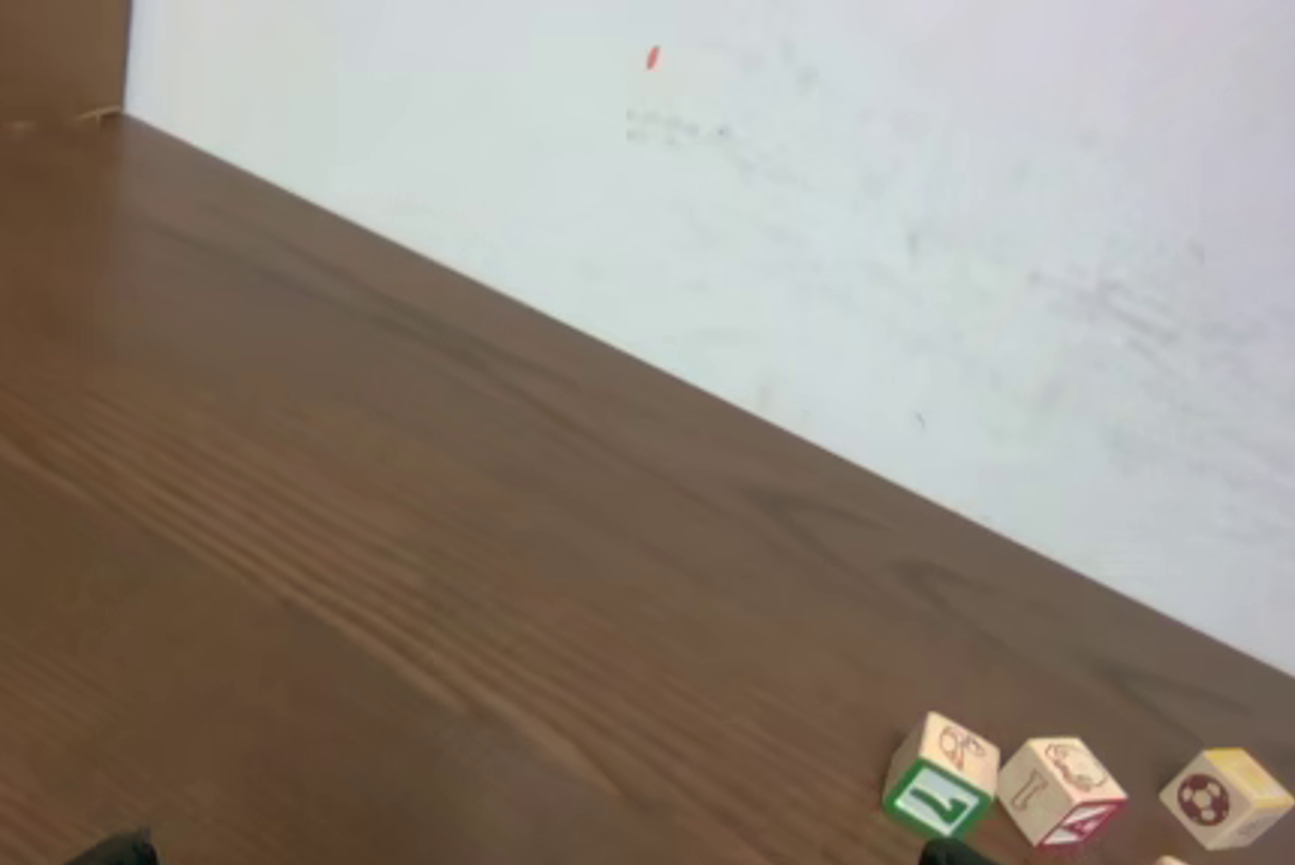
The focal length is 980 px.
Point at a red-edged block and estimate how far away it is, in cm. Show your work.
Position in the image: (1064, 791)
Edge pixels: (1016, 751), (1095, 830)
Apparent span = √((1095 − 1016)² + (830 − 751)²) = 112 px
Real span ≈ 4.0 cm
Depth = focal length × real span ÷ apparent span = 980 × 4.0 ÷ 112 = 35.0 cm
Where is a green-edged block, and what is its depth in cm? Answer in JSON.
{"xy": [941, 779], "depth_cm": 35.3}
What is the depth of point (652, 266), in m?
0.59
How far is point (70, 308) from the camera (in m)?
0.47
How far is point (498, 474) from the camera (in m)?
0.47
